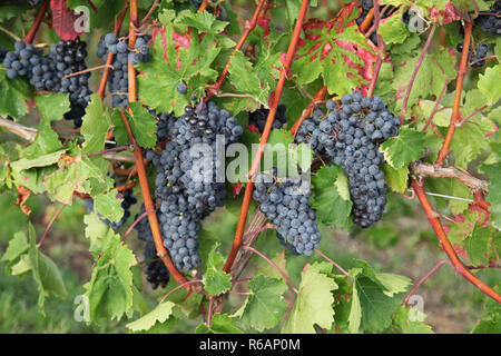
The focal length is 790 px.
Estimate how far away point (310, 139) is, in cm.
90.4
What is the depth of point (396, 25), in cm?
88.0
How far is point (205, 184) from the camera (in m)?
0.887
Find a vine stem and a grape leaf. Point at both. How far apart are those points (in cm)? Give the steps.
Vine stem: pixel (151, 205), depth ≈ 93.9 cm
Grape leaf: pixel (111, 280), depth ≈ 91.9 cm
Difference in the image plane ≈ 9.8 cm
Depth difference = 93.9 - 91.9 = 2.0 cm
Total distance = √(difference in the image plane² + depth difference²) = √(9.8² + 2.0²) = 10.0 cm
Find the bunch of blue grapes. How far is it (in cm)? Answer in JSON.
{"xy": [190, 176], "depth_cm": 88.7}
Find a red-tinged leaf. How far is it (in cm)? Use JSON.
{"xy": [335, 53], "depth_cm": 92.8}
